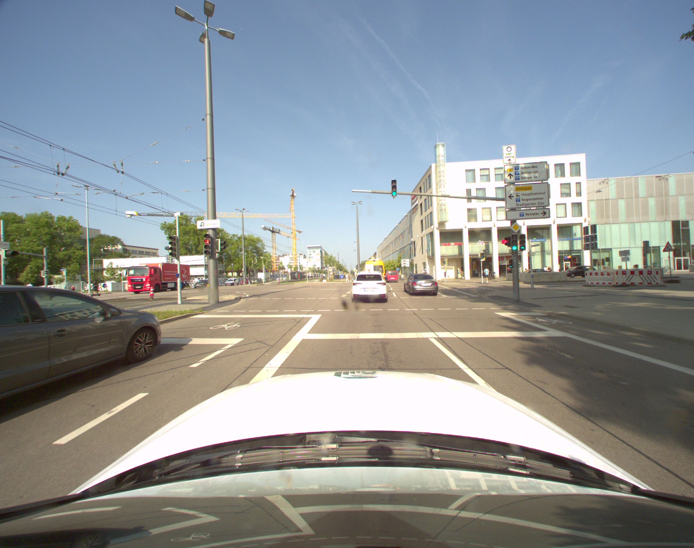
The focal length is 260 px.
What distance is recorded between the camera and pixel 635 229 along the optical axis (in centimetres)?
4759

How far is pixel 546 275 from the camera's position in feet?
83.6

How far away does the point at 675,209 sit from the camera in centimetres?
4707

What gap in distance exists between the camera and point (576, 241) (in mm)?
48406

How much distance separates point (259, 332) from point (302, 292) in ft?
46.2

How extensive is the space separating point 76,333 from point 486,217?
52524mm

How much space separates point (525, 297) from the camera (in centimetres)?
1373

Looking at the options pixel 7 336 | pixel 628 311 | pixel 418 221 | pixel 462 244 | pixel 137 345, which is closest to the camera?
pixel 7 336

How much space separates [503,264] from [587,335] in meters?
52.4

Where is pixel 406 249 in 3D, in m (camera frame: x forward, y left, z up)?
(74.28, -15.61, 6.59)

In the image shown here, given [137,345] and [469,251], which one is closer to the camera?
[137,345]

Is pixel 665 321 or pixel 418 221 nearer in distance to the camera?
pixel 665 321

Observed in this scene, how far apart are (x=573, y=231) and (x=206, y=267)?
85332mm

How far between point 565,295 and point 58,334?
18137 millimetres

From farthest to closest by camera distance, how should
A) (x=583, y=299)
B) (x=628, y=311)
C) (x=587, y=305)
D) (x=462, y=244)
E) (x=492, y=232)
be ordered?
1. (x=462, y=244)
2. (x=492, y=232)
3. (x=583, y=299)
4. (x=587, y=305)
5. (x=628, y=311)

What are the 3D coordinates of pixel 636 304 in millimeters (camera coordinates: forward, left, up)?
(9573, -10482, -1179)

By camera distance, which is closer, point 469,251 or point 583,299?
point 583,299

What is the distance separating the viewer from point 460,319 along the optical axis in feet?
27.0

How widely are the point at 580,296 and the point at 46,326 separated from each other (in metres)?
17.8

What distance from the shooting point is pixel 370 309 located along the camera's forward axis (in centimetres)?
1058

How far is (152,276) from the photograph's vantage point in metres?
30.9

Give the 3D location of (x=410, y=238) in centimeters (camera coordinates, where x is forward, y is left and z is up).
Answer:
(6859, -1545, 875)

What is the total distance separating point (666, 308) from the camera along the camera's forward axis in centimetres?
846
